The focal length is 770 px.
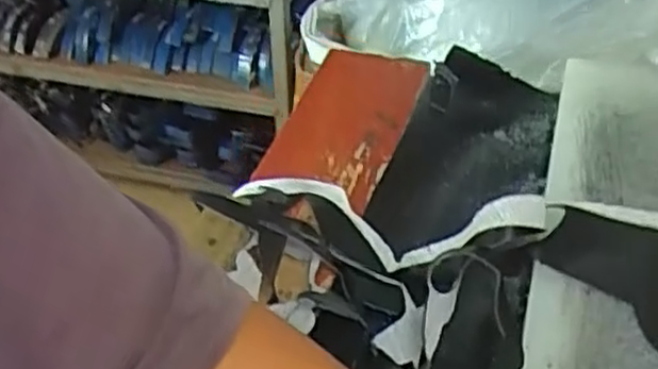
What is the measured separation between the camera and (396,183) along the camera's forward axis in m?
0.665

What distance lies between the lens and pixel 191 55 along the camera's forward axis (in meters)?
1.760

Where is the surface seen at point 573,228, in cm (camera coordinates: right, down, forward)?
(18.0, 3.2, 56.9)

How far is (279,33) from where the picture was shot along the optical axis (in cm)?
160.4

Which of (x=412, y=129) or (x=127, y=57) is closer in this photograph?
(x=412, y=129)

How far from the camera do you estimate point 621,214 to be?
577 millimetres

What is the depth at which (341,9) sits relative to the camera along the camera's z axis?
1625mm

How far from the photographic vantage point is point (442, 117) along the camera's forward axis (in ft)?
2.351

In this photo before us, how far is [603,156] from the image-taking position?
63.4 cm

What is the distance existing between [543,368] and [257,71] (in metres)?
1.332

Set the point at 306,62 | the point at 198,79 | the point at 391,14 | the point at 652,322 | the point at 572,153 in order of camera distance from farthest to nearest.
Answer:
the point at 198,79
the point at 306,62
the point at 391,14
the point at 572,153
the point at 652,322

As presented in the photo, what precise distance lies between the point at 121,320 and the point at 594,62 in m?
0.596

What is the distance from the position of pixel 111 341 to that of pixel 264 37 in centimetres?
141.9

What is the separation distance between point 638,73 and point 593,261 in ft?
0.873

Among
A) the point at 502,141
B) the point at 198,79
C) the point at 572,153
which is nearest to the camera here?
the point at 572,153

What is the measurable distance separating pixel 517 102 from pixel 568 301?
281 mm

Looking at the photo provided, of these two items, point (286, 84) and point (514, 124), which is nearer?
point (514, 124)

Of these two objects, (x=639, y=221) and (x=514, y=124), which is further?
(x=514, y=124)

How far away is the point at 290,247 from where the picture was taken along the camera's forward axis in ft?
1.868

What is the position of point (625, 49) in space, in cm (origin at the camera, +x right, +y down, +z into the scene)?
(28.2, -12.9, 73.2)

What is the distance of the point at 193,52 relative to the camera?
5.757 ft

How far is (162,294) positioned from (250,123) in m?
1.500

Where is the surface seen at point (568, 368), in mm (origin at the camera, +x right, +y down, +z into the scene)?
(146, 112, 470)
